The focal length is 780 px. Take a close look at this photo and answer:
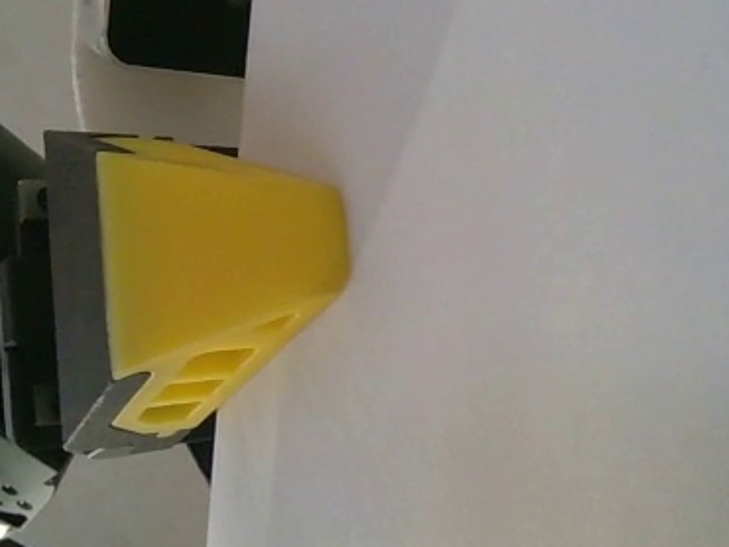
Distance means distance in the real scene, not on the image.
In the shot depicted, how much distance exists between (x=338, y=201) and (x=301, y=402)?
30 mm

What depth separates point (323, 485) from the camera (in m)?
0.108

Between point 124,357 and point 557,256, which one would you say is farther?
point 124,357

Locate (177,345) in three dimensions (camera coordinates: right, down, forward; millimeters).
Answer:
(-26, 10, 105)

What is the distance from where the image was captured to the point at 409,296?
0.094 metres

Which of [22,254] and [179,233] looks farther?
[22,254]

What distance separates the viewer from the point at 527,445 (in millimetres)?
78

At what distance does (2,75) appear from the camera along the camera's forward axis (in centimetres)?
66.9

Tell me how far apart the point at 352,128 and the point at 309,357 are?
0.033 metres

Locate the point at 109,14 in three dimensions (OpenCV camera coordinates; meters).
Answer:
(-0.055, -0.056, 0.165)

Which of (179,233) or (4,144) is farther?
(4,144)

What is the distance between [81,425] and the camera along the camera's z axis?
0.121 m

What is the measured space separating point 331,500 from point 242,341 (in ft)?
0.083

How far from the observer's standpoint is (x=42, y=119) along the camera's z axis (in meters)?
0.677

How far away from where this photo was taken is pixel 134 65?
0.173m

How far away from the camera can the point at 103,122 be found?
0.177 meters

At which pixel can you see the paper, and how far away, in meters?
(596, 341), 0.073 meters

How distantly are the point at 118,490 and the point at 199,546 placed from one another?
10.1 centimetres
